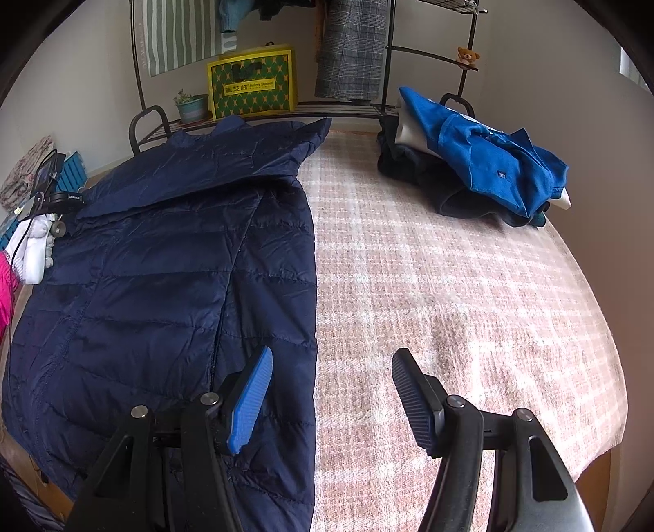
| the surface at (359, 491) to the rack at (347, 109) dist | 1.149m |
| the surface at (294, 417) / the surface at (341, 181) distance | 0.299m |
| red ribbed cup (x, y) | No red ribbed cup in view |
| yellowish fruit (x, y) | No yellowish fruit in view |
